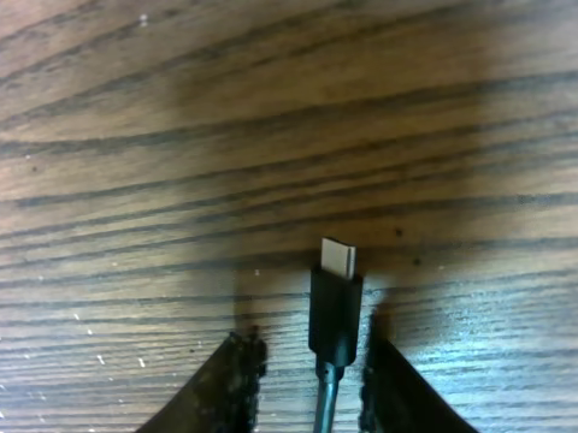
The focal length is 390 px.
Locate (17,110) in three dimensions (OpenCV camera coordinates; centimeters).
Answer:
(-5.8, -2.3, 8.7)

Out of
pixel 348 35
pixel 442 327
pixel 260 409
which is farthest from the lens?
pixel 260 409

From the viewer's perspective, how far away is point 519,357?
8.8 cm

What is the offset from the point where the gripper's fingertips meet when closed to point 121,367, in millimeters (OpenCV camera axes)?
(-55, 9, 21)

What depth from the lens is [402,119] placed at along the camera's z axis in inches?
2.83

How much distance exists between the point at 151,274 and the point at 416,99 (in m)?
0.074

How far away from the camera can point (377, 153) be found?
2.97 inches

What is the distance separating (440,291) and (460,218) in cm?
1.8

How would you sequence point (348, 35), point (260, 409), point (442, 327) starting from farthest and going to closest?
1. point (260, 409)
2. point (442, 327)
3. point (348, 35)

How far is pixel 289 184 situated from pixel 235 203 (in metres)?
0.013

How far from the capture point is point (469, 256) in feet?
0.264

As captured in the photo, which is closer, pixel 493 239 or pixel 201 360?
pixel 493 239

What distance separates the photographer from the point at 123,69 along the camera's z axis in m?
0.079

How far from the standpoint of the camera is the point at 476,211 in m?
0.076

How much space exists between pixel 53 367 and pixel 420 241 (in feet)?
0.373

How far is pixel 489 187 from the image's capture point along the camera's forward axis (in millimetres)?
74

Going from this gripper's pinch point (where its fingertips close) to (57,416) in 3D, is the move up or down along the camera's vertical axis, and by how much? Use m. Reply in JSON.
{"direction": "down", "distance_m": 0.031}

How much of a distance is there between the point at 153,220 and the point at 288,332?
42 mm

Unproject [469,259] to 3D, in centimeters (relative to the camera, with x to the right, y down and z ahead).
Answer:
(3.8, 0.9, 8.1)

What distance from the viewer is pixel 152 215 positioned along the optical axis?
0.301 feet

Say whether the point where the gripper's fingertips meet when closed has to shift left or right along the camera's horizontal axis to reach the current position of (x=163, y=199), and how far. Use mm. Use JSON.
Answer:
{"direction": "left", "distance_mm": 34}

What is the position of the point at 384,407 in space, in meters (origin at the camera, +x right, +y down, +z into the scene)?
(0.020, 0.041, 0.082)

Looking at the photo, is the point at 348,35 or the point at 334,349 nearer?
the point at 348,35

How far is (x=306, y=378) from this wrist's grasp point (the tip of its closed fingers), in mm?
13

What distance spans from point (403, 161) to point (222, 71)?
1.54 inches

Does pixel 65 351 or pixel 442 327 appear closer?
pixel 442 327

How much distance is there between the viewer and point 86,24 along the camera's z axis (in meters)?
0.077
